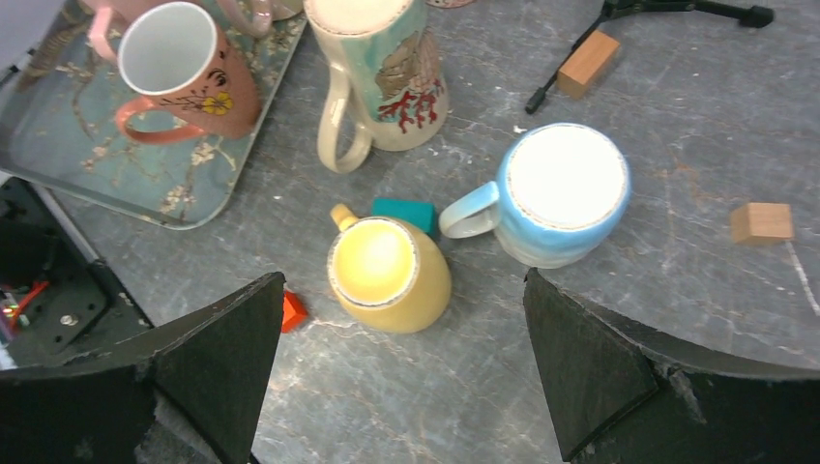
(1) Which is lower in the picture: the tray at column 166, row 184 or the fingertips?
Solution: the fingertips
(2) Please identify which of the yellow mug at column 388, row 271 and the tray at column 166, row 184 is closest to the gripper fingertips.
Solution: the yellow mug
